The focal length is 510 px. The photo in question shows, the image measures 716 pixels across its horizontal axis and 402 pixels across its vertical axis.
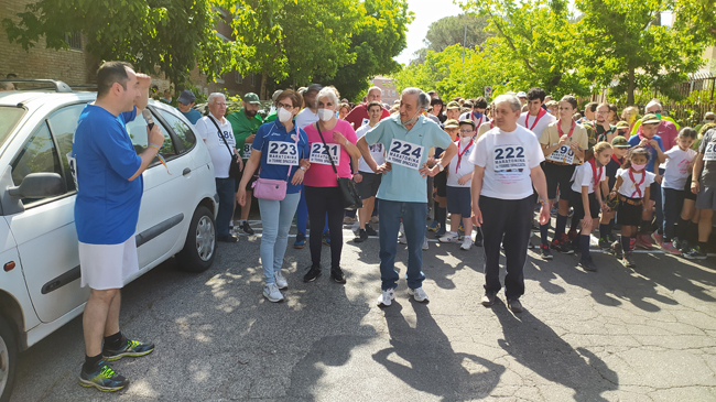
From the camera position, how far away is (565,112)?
20.5 ft

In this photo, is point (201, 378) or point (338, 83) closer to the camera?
point (201, 378)

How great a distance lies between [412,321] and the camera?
14.2ft

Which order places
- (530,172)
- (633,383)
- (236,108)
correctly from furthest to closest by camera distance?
(236,108)
(530,172)
(633,383)

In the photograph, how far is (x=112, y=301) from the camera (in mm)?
3340

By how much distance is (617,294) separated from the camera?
202 inches

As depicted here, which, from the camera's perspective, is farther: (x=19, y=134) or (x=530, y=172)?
(x=530, y=172)

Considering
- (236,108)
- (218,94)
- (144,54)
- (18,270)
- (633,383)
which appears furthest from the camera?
(236,108)

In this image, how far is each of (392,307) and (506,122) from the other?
1896mm

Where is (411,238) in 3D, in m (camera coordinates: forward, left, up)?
(4.55, -0.48, -0.33)

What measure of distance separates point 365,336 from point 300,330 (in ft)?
1.70

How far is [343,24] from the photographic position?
2378 centimetres

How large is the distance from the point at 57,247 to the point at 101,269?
1.10 feet

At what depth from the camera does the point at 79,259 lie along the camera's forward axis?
10.3 ft

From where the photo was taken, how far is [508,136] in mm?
4348

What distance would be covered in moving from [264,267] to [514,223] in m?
2.27

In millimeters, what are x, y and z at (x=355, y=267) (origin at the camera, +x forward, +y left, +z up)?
(5832, 31, -755)

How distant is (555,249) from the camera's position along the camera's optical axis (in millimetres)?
6707

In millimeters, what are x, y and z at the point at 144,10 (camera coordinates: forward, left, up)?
(6758, 2822, 2523)

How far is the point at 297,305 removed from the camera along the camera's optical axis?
4.58 meters

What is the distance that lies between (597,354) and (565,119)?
3.43 m

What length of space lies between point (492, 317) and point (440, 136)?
1.65 metres

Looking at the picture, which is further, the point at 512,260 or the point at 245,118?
the point at 245,118
